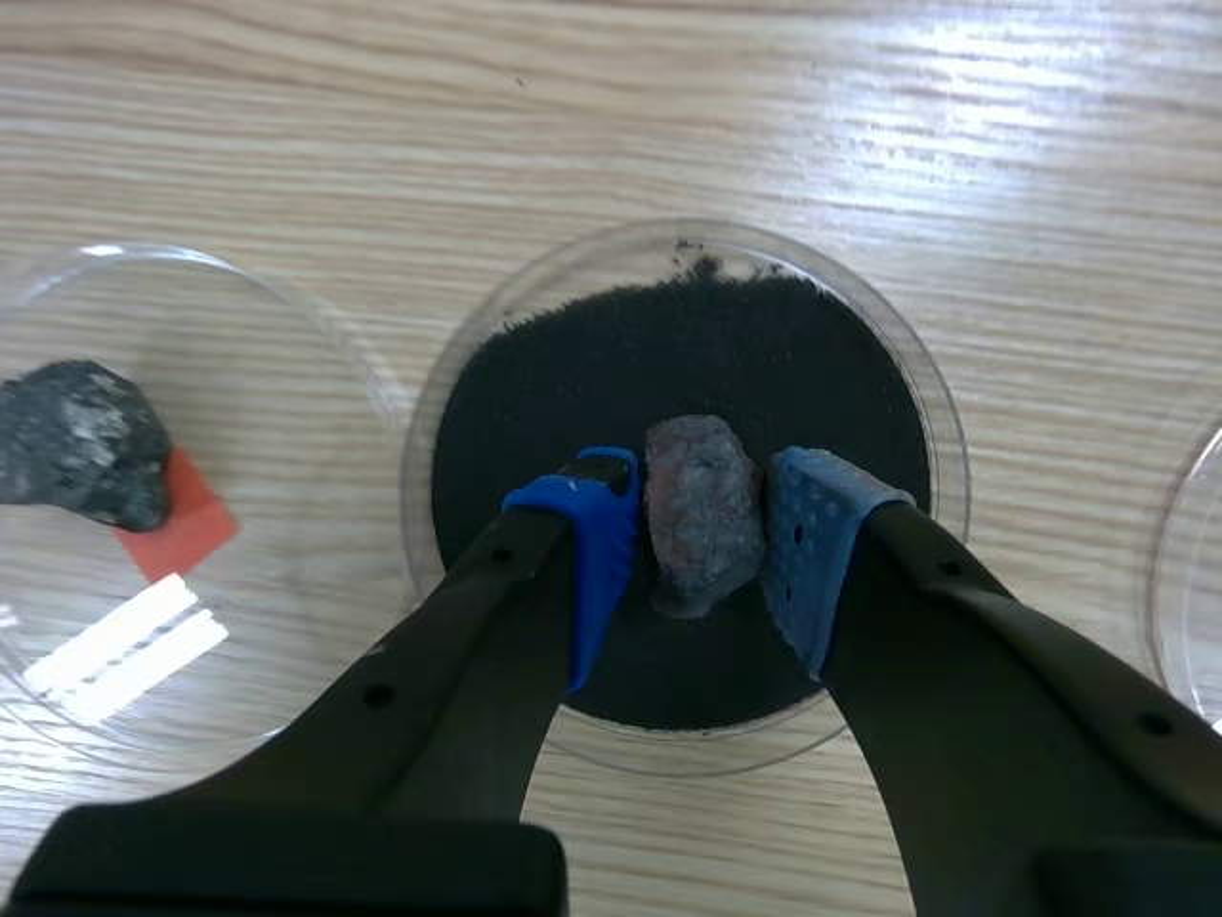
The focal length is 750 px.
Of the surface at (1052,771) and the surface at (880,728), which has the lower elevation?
The surface at (880,728).

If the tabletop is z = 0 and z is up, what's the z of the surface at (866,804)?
0.000 m.

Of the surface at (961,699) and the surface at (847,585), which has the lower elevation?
The surface at (847,585).

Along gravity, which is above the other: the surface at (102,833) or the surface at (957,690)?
The surface at (102,833).

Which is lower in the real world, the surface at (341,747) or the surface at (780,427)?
The surface at (780,427).

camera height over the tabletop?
0.138 m.

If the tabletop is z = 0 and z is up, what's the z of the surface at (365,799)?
0.079 m.

